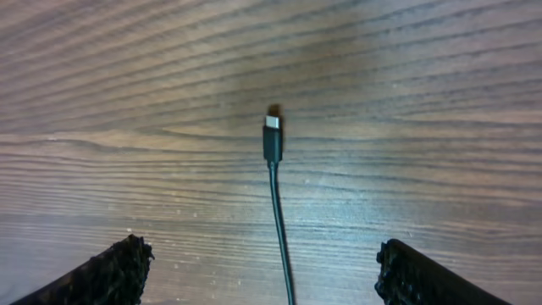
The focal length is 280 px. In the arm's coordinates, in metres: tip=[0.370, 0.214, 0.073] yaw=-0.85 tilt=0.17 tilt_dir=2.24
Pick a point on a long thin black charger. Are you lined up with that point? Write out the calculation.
Long thin black charger: at (273, 126)
Where the gripper would land: (291, 157)
Offset right in the picture ~ -0.010 m
Offset up in the picture ~ 0.020 m
Picture right, in the arm's axes = (cos(yaw), sin(yaw)) = (cos(-0.85), sin(-0.85)) = (0.660, -0.751)
Picture up, in the arm's axes = (-sin(yaw), cos(yaw)) = (0.751, 0.660)
Move = offset right * picture right + offset up * picture up = -0.010 * (0.660, -0.751) + 0.020 * (0.751, 0.660) = (0.008, 0.021) m
New position = tip + move = (0.370, 0.214) + (0.008, 0.021) = (0.378, 0.235) m
Distance to move = sqrt(0.008**2 + 0.021**2) = 0.022 m
Lined up (within 0.02 m)? 0.022 >= 0.02, so no
